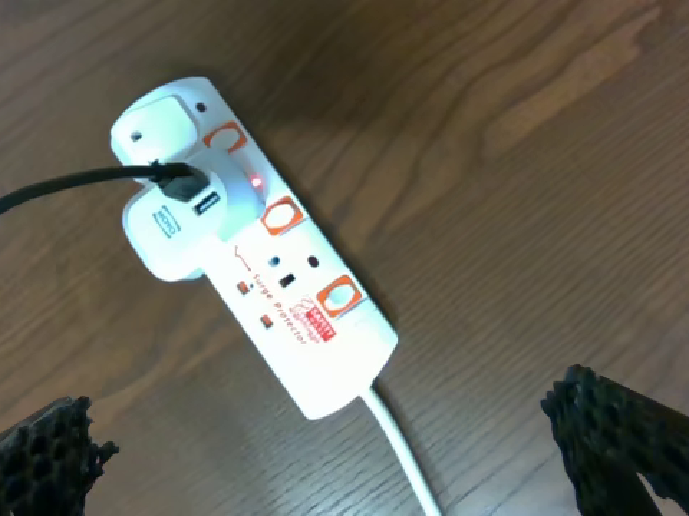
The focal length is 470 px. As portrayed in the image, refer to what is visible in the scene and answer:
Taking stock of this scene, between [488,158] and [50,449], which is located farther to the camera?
[488,158]

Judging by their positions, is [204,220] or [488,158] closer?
[204,220]

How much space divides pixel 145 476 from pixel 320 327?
14.7cm

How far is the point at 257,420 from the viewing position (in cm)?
27.4

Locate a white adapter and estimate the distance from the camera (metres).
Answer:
[172,215], 0.222 metres

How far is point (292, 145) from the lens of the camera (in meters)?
0.283

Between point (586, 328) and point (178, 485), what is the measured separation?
0.835ft

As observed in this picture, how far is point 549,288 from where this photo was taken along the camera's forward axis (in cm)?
27.3

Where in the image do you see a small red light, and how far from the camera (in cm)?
(257, 182), 25.2 cm

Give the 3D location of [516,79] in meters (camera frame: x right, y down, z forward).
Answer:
(0.100, -0.105, 0.282)

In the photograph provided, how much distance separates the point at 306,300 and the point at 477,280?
100 millimetres

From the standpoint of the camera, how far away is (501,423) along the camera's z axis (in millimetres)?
270

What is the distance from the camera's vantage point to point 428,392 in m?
0.272

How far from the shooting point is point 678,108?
0.277 m

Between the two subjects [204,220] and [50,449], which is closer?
[50,449]

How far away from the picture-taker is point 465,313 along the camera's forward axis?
0.274m

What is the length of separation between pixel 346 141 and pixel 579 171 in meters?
0.134

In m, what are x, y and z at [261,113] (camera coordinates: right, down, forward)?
(-0.051, -0.089, 0.285)

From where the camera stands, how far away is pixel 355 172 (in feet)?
0.922

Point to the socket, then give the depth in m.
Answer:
(266, 273), 0.253 m
